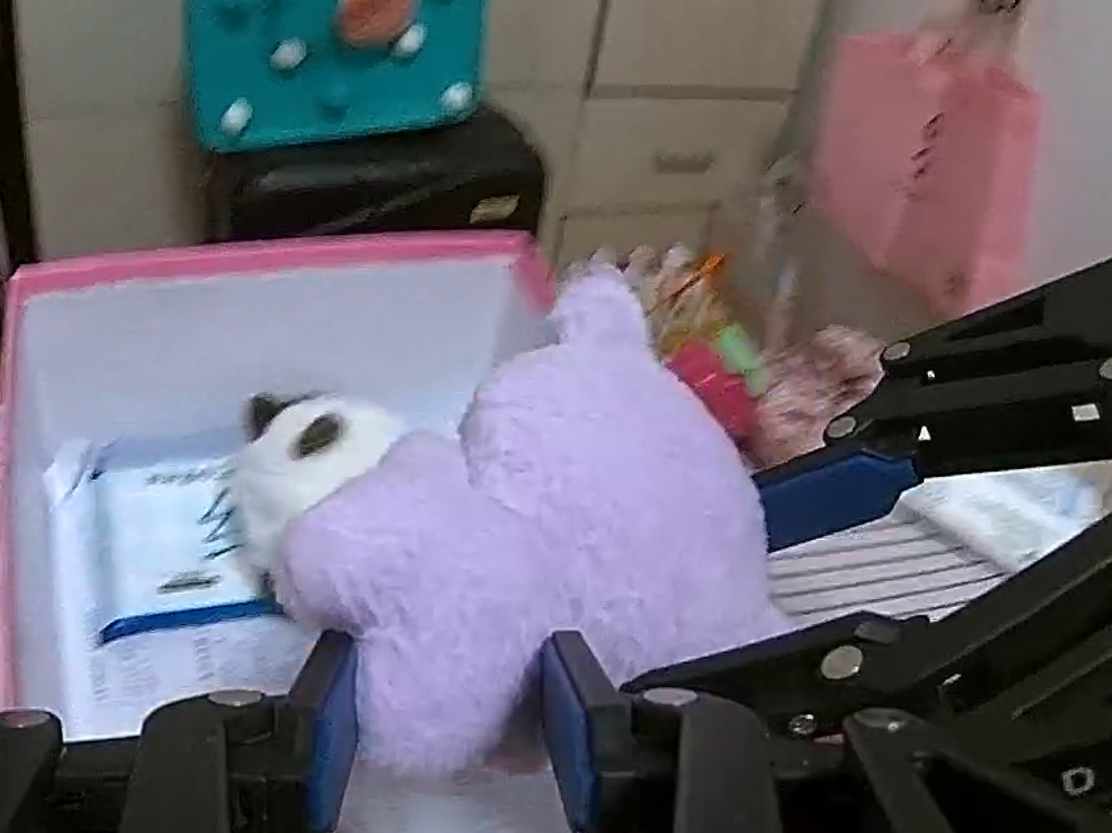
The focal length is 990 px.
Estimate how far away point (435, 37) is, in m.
0.932
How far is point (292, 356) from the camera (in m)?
0.401
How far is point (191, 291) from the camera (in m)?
0.367
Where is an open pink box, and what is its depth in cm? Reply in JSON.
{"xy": [247, 262], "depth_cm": 36.9}
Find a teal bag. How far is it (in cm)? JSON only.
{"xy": [333, 22], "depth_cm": 87.9}
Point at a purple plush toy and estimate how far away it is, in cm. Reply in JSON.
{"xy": [523, 522], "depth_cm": 17.3}
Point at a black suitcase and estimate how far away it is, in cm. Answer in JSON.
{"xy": [379, 180], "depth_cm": 95.9}
